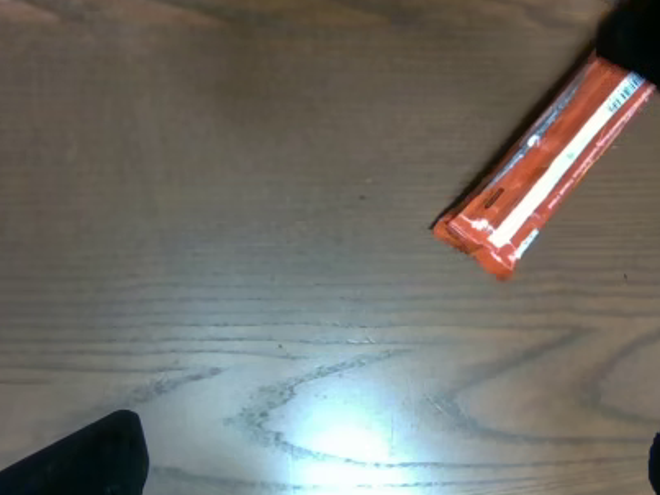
**Question:** What's the depth of the spot at pixel (9, 51) in this frame?
A. 39.3 centimeters B. 27.3 centimeters
**Answer:** B

**Question:** Could you tell me how far apart the spot at pixel (344, 25) and the spot at pixel (9, 51) really are?
A. 25.6 centimeters B. 16.3 centimeters
**Answer:** B

**Question:** Check whether the distance from the camera to the spot at pixel (511, 125) exceeds 10 centimeters.
A. No B. Yes
**Answer:** B

**Question:** How far away from the viewer does the spot at pixel (387, 120) sit?
A. 12.4 centimeters B. 29.3 centimeters C. 44.9 centimeters D. 19.1 centimeters
**Answer:** B

